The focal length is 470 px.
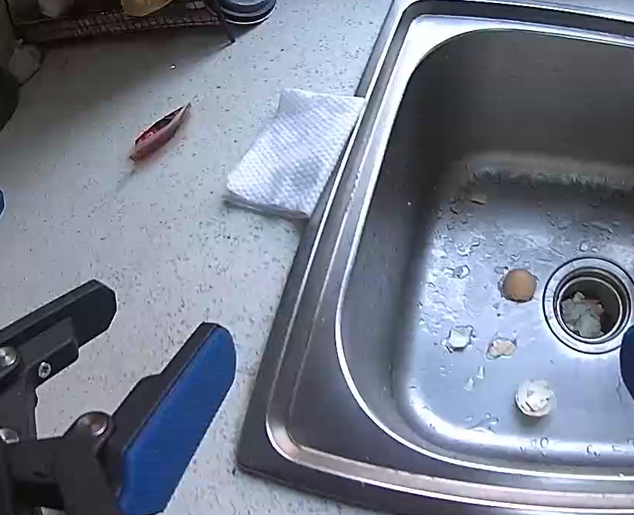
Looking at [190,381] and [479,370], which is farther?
[479,370]

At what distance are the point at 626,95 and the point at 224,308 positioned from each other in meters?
0.399

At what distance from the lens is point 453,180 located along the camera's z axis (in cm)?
48.7

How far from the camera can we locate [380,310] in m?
0.365

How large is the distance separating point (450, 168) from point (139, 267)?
0.337 metres

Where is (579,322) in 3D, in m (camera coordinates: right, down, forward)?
(0.262, 0.075, 0.414)

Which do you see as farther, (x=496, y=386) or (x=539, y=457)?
(x=496, y=386)

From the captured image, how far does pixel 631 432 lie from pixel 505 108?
35.0 cm

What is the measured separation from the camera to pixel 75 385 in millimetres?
296

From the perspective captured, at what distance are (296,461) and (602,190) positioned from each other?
17.06 inches

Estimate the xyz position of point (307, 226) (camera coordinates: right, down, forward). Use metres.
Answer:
(-0.006, -0.020, 0.293)

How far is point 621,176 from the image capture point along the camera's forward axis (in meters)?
0.432

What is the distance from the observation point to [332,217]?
29.6cm

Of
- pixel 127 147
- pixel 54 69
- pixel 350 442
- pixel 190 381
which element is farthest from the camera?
pixel 54 69

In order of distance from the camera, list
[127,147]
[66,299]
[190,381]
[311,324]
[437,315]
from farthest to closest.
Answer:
[437,315] > [127,147] > [311,324] > [66,299] > [190,381]

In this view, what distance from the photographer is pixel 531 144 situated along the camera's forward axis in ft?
1.483

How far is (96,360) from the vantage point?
0.299m

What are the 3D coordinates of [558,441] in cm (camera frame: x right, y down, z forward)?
(20.7, 17.7, 35.7)

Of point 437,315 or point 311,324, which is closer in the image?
point 311,324

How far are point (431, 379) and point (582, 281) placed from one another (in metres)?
0.190

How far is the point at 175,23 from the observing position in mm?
413

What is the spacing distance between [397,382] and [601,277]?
240mm

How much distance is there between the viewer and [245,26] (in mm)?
421
